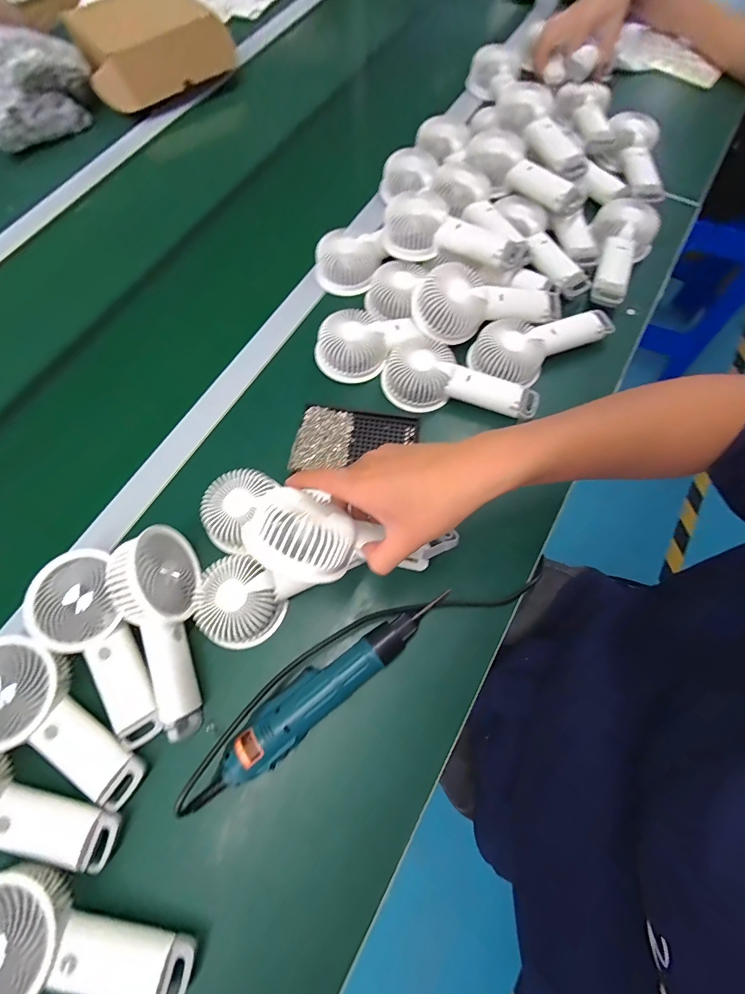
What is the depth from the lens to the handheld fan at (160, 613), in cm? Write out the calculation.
Edge pixels: (125, 541), (199, 727)
Actual size across the line of sight ≈ 18.1 cm
Apparent size = sqrt((199 - 125)^2 + (727 - 541)^2) = 200 px
Focal length ≈ 400 px
Distance from the camera = focal length * actual size / apparent size = 400 * 18.1 / 200 = 36.2 cm
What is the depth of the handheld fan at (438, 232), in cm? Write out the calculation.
Edge pixels: (381, 232), (527, 248)
Actual size across the line of sight ≈ 18.8 cm
Apparent size = sqrt((527 - 381)^2 + (248 - 232)^2) = 147 px
Distance from the camera = focal length * actual size / apparent size = 400 * 18.8 / 147 = 51.2 cm
